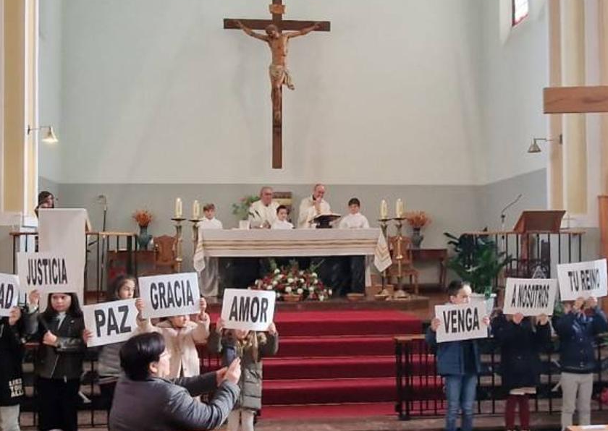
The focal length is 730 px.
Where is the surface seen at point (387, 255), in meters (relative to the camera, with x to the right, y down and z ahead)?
(1.12, 0.54, 9.87)

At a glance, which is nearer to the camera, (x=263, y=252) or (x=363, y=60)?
(x=263, y=252)

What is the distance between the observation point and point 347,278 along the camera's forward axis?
33.6 ft

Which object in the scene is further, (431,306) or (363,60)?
(363,60)

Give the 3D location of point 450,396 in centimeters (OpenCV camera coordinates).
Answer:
(121, 149, 604)

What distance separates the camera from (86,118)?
12877 millimetres

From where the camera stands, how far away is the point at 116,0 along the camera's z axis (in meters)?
13.0

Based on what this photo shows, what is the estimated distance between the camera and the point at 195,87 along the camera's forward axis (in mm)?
13190

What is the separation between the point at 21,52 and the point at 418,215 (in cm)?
730

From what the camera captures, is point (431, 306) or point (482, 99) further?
point (482, 99)

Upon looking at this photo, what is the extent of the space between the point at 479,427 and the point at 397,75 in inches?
330

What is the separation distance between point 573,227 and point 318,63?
6087mm

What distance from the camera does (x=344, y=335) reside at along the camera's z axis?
808 centimetres

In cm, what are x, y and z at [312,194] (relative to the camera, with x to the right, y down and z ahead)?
(14, -35, 1256)

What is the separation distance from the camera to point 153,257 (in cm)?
1198

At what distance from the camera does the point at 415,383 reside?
23.8 ft

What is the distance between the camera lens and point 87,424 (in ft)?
21.0

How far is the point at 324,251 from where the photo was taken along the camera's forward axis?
9702 mm

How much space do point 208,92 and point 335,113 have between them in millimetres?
2320

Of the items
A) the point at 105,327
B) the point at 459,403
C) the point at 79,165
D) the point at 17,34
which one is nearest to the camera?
the point at 105,327

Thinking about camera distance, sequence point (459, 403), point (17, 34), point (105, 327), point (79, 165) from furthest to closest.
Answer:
point (79, 165) > point (17, 34) > point (459, 403) > point (105, 327)

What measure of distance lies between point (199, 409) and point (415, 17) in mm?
11307

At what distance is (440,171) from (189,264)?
4.86 m
